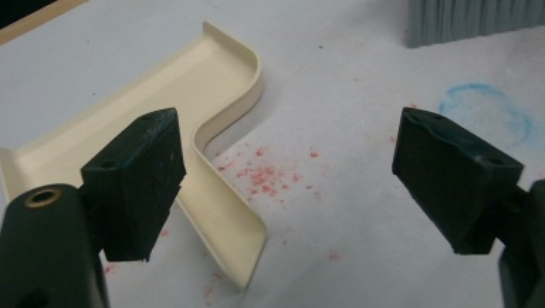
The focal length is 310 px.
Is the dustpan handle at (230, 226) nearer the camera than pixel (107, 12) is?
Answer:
Yep
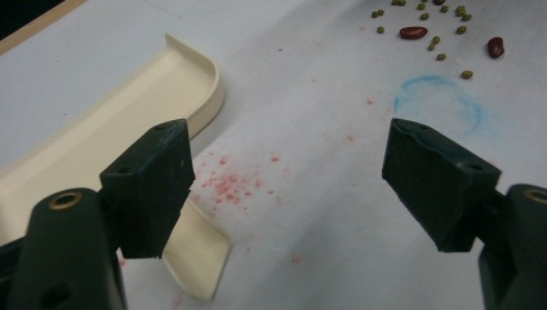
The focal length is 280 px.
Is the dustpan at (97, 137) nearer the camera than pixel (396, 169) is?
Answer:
Nope
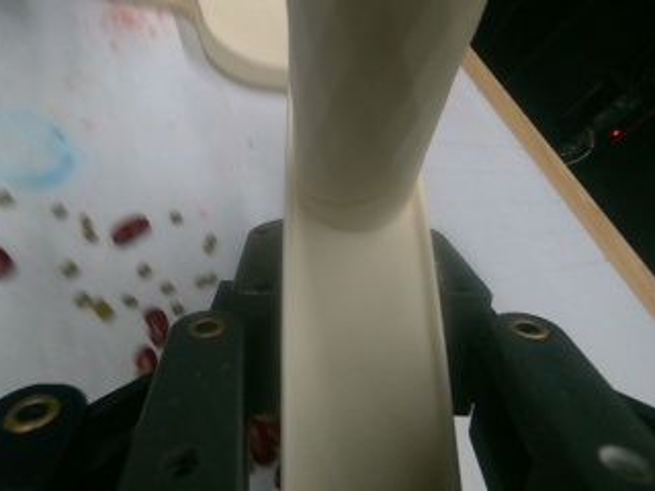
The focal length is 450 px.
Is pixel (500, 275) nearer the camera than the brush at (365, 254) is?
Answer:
Nope
